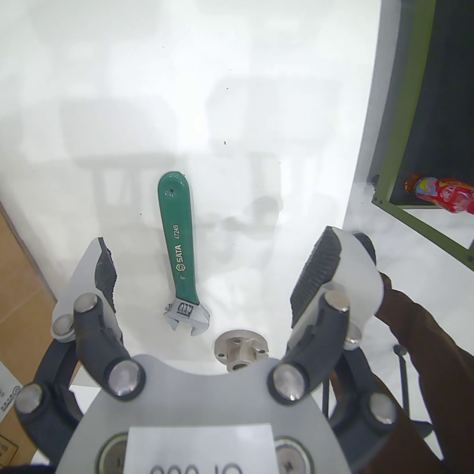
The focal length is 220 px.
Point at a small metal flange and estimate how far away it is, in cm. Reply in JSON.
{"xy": [241, 351], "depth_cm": 20.8}
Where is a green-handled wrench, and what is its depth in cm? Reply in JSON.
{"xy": [177, 244], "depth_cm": 16.0}
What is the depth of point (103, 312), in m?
0.080
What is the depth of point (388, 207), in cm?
58.1
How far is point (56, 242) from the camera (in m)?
0.176
